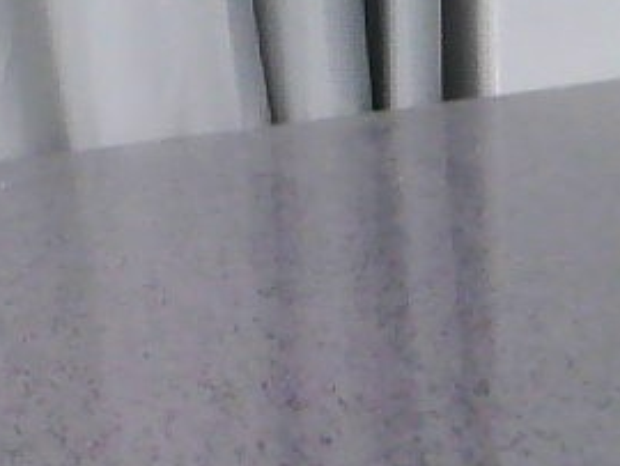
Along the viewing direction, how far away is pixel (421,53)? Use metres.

about 0.761 m

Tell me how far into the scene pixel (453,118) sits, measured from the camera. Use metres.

about 0.721 m

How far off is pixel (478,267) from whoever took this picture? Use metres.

about 0.475 m

